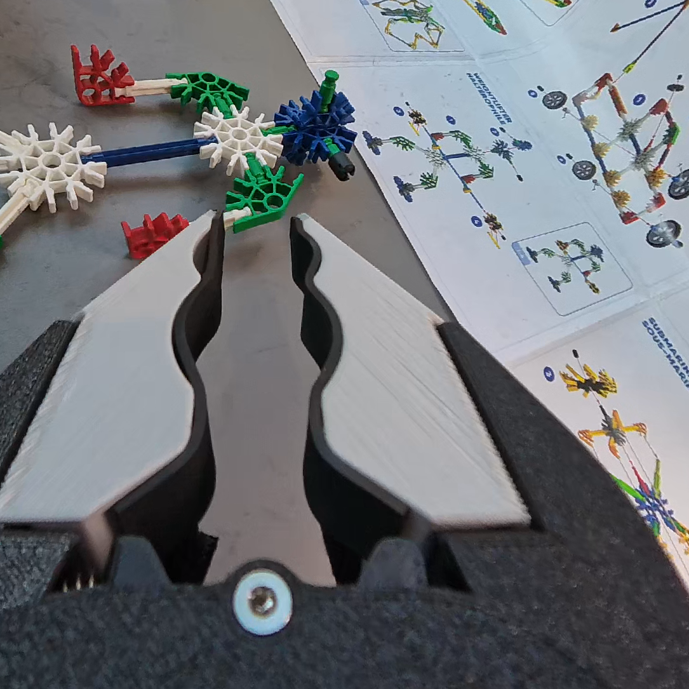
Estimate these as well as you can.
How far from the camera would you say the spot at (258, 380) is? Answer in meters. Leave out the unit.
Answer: 0.187
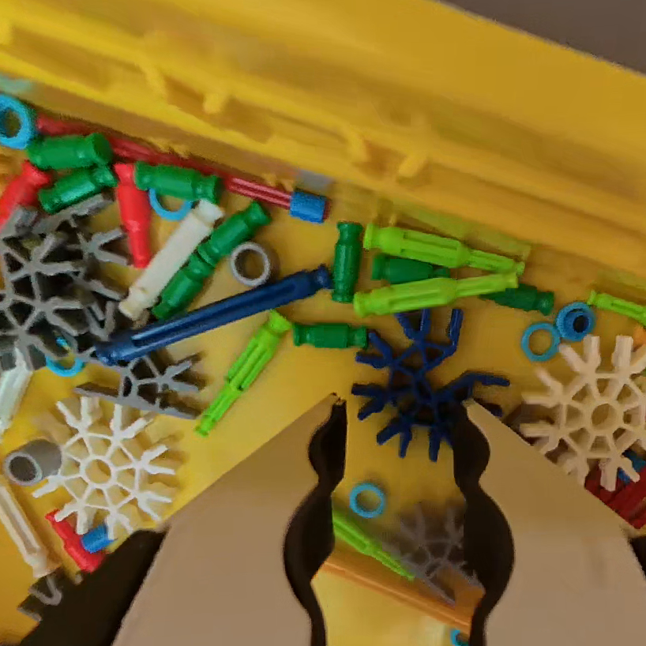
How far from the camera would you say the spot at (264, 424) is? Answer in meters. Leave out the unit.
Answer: 0.163
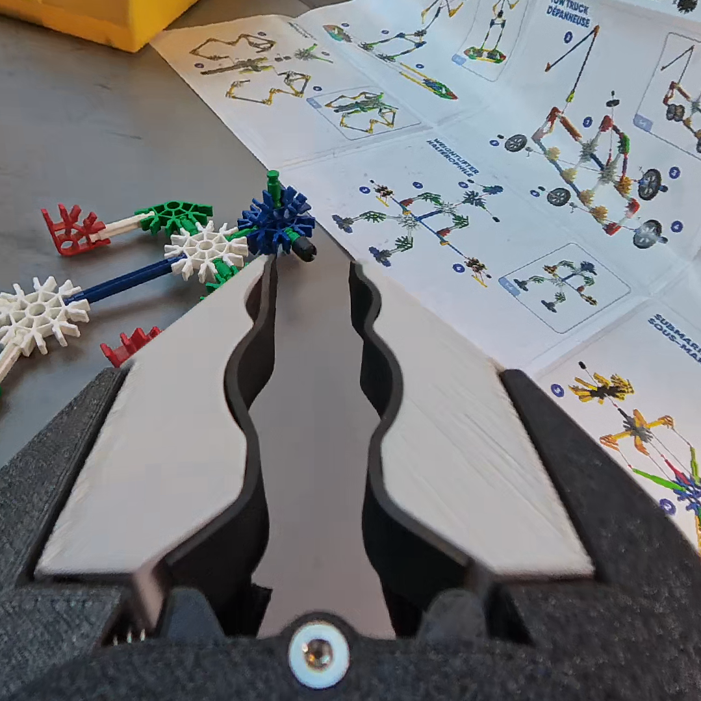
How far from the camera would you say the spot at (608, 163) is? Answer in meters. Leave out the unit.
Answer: 0.343
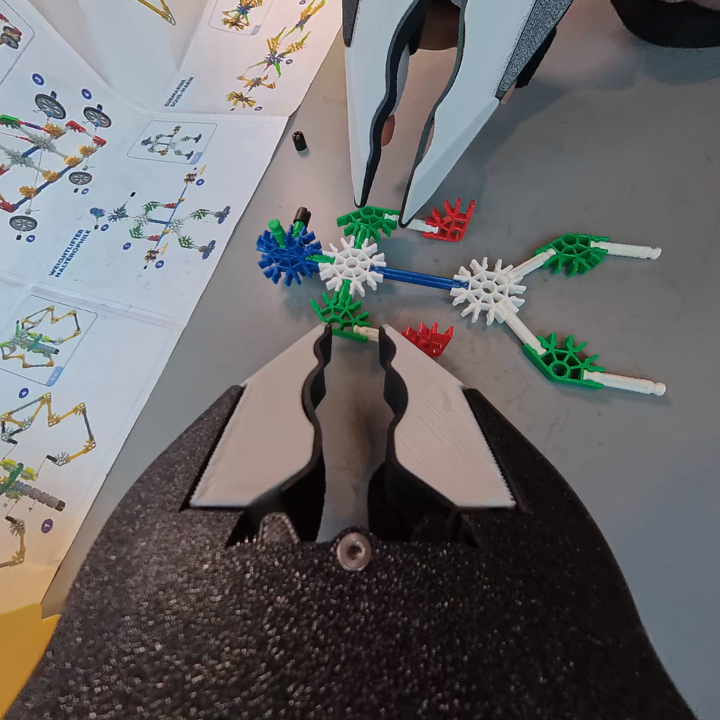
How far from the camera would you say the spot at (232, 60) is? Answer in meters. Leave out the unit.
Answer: 0.287
